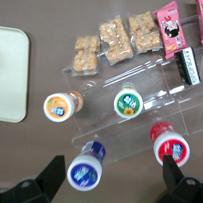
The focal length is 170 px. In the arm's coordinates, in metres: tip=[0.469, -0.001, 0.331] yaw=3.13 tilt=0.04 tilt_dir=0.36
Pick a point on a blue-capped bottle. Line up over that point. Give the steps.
Blue-capped bottle: pixel (86, 170)
Spot straight below the gripper: (124, 114)
Error right in the image ~ -0.060 m
Error up in the image ~ -0.076 m
Image right, in the arm's axes = (cos(yaw), sin(yaw)) = (cos(3.13), sin(3.13)) = (-1.000, 0.012)
Image up, in the arm's axes = (-sin(yaw), cos(yaw)) = (-0.012, -1.000)
Move = error right * image right + error up * image up = -0.060 * (-1.000, 0.012) + (-0.076) * (-0.012, -1.000) = (0.061, 0.075) m
New position = tip + move = (0.469, -0.001) + (0.061, 0.075) = (0.530, 0.074) m
Length of the move = sqrt(0.061**2 + 0.075**2) = 0.097 m
Already lined up (within 0.02 m)? 0.097 >= 0.02, so no
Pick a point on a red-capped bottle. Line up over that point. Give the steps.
Red-capped bottle: pixel (171, 144)
Spot straight below the gripper: (124, 114)
Error right in the image ~ 0.074 m
Error up in the image ~ -0.034 m
Image right, in the arm's axes = (cos(yaw), sin(yaw)) = (cos(3.13), sin(3.13)) = (-1.000, 0.012)
Image up, in the arm's axes = (-sin(yaw), cos(yaw)) = (-0.012, -1.000)
Move = error right * image right + error up * image up = 0.074 * (-1.000, 0.012) + (-0.034) * (-0.012, -1.000) = (-0.074, 0.035) m
New position = tip + move = (0.469, -0.001) + (-0.074, 0.035) = (0.395, 0.034) m
Length of the move = sqrt((-0.074)**2 + 0.035**2) = 0.082 m
Already lined up (within 0.02 m)? 0.082 >= 0.02, so no
